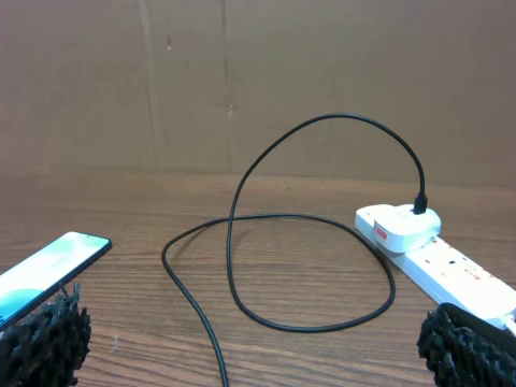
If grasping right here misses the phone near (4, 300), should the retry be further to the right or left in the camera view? left
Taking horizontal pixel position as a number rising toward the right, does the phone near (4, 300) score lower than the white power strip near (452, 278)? yes
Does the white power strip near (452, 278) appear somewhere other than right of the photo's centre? no
